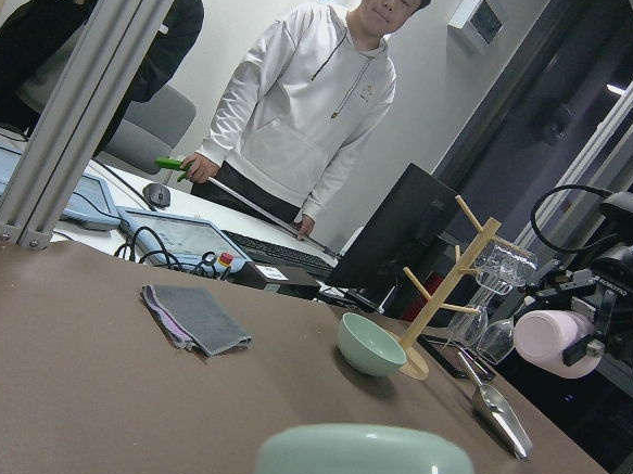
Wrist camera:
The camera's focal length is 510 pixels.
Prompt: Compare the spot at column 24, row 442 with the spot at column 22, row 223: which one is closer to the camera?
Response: the spot at column 24, row 442

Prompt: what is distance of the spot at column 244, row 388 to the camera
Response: 62.5 cm

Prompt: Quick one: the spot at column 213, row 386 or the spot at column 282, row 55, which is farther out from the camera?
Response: the spot at column 282, row 55

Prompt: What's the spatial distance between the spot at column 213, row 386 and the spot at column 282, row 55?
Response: 131.7 cm

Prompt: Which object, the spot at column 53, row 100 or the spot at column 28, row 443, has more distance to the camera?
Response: the spot at column 53, row 100

